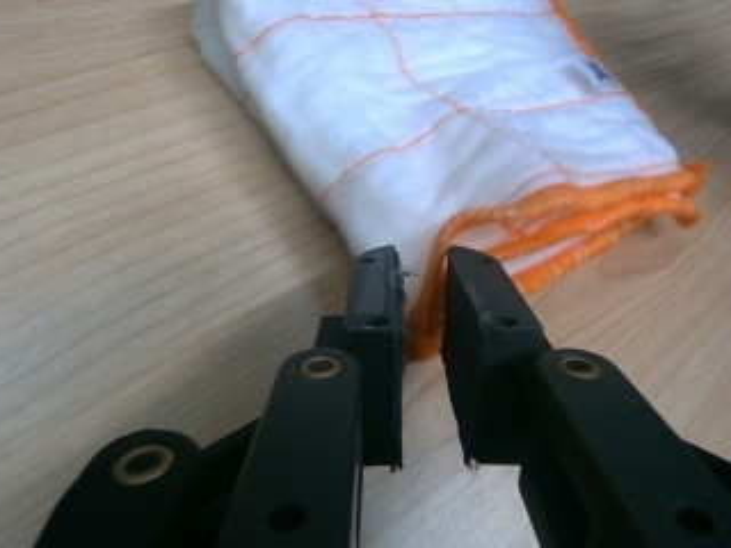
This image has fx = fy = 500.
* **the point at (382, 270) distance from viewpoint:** 9.1 centimeters
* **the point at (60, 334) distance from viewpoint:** 10.3 centimeters
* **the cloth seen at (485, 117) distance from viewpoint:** 13.4 centimeters
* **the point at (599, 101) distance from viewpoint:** 15.6 centimeters
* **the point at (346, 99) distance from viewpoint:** 12.9 centimeters
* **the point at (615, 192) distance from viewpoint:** 12.2 centimeters
